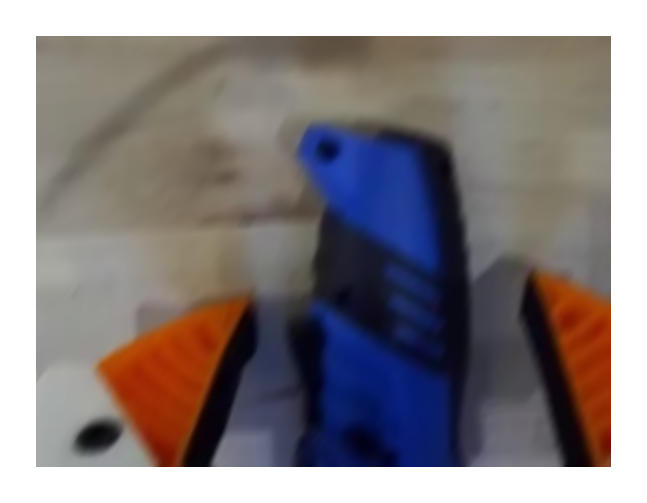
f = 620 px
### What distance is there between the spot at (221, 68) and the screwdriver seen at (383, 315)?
In the real scene, the spot at (221, 68) and the screwdriver seen at (383, 315) are separated by 0.093 metres, point to point.

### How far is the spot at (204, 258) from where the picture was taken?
The range from the camera to the spot at (204, 258) is 0.209 metres.

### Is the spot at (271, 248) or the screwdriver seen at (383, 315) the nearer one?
Between the spot at (271, 248) and the screwdriver seen at (383, 315), the one that comes first in depth is the screwdriver seen at (383, 315).

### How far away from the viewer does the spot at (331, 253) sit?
In camera coordinates, the spot at (331, 253) has a depth of 0.181 metres.

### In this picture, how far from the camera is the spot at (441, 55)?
The spot at (441, 55) lies at roughly 0.199 metres from the camera.

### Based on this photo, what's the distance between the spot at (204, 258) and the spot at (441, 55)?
Measured in 3D, the distance from the spot at (204, 258) to the spot at (441, 55) is 0.102 metres.

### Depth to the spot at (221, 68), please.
The camera sees the spot at (221, 68) at a depth of 0.200 metres.

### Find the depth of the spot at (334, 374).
The distance from the camera to the spot at (334, 374) is 0.181 metres.

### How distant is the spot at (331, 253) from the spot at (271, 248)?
From the spot at (271, 248) to the spot at (331, 253) it is 0.034 metres.

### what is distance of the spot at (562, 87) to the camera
The camera is separated from the spot at (562, 87) by 0.201 metres.

